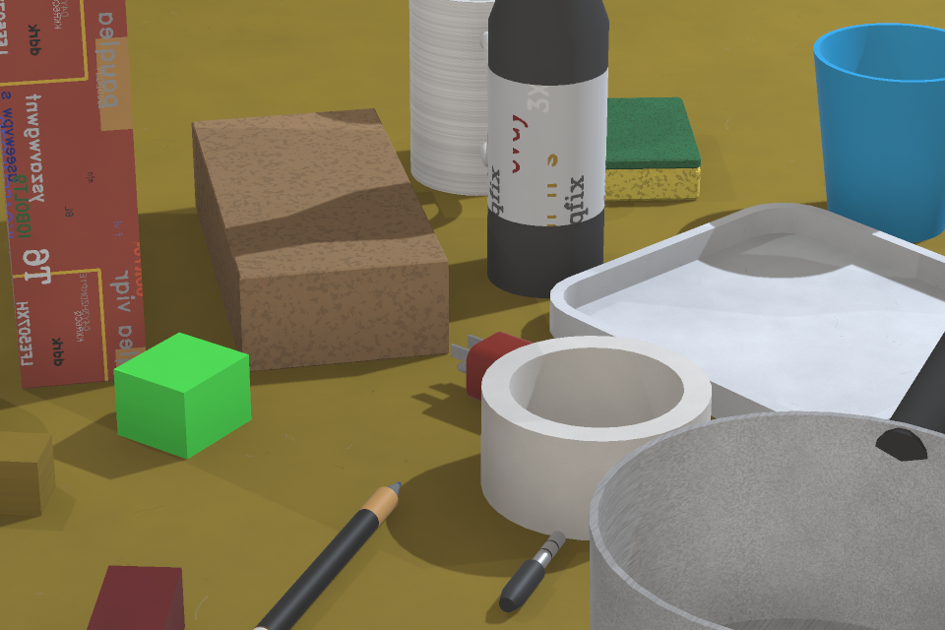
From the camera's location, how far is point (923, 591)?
1.027m

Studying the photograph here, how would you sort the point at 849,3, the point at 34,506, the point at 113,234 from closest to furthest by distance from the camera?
1. the point at 34,506
2. the point at 113,234
3. the point at 849,3

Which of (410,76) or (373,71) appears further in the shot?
(373,71)

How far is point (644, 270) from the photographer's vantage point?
1.340 metres

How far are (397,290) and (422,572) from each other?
20.2 cm

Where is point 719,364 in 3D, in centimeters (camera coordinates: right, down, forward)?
(11.8, 2.4, 125.8)

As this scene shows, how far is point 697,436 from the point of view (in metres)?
1.007

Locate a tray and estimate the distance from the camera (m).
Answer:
(774, 309), 1.313 m

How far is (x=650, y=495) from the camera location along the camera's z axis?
1.000 m

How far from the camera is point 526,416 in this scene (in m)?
1.113

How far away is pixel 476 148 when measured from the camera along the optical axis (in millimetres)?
1439

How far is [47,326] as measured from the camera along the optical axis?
1.229 metres

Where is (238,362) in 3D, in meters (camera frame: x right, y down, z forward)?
(-0.106, 0.022, 1.193)

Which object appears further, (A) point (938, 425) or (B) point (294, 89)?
(B) point (294, 89)

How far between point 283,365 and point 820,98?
0.332m

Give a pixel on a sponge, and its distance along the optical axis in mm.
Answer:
(651,151), 1443 mm

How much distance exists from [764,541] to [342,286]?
294 millimetres

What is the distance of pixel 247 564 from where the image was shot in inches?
43.18

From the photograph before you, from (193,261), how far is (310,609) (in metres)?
0.350
